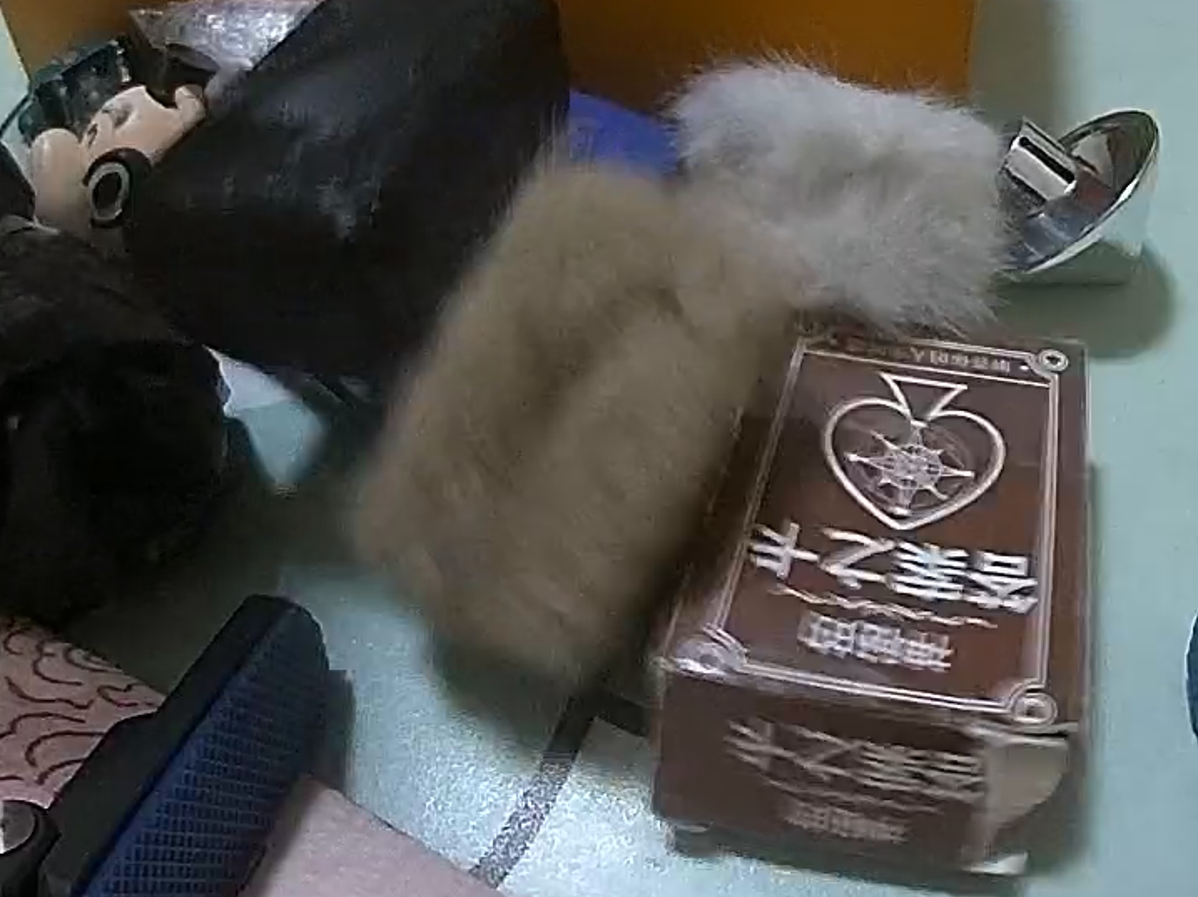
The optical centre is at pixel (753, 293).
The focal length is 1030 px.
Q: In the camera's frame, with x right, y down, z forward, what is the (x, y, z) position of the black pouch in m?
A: (-0.041, -0.016, 0.105)
